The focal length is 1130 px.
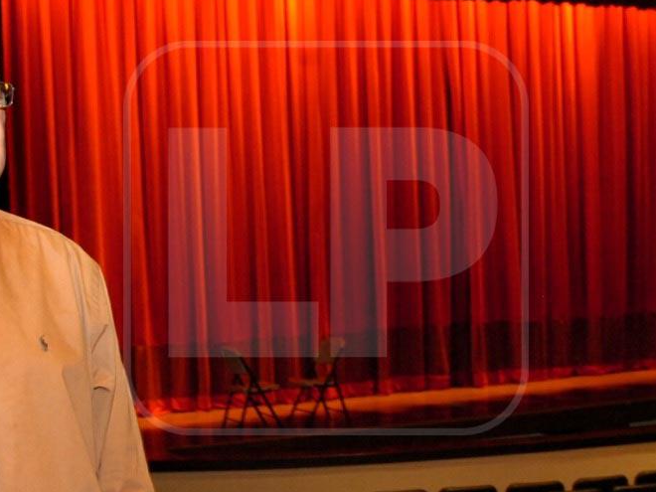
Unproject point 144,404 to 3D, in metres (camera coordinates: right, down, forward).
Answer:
(-1.54, 1.33, 9.48)

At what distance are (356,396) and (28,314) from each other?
28.4 ft

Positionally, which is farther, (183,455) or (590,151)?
(590,151)

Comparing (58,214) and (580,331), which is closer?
(58,214)

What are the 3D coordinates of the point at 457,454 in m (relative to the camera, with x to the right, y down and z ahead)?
(0.85, 1.37, 7.38)

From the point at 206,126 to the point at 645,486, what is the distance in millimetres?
5703

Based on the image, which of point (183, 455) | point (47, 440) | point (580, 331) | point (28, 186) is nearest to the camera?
point (47, 440)

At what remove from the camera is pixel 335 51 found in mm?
10546

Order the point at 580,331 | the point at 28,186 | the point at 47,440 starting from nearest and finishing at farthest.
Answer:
1. the point at 47,440
2. the point at 28,186
3. the point at 580,331

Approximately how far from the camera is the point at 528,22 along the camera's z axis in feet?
37.2

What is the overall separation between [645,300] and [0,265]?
35.2 feet

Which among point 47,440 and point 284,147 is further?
point 284,147

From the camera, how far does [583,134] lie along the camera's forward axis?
11.5 metres

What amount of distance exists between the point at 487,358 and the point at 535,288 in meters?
0.91

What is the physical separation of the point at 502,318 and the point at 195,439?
4.06 metres

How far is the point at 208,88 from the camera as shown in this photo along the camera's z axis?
397 inches

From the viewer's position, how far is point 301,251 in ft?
34.4

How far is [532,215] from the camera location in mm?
11293

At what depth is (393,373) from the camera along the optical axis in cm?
1057

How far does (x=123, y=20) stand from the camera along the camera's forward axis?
9.80 metres

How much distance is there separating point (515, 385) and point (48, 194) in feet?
15.4

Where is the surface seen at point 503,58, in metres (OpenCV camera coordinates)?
(1.74, -1.86, 11.18)

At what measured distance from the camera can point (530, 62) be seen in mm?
11292
